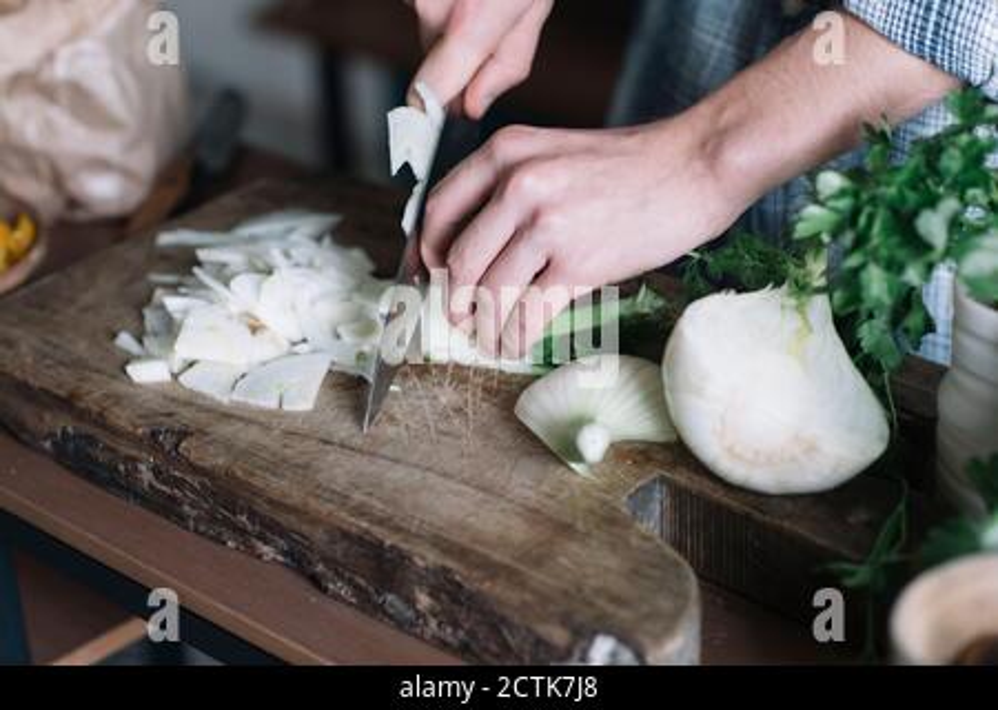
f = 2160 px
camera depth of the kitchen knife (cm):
114.0
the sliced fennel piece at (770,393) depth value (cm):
99.1
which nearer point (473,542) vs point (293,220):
point (473,542)
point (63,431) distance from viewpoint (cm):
112.2
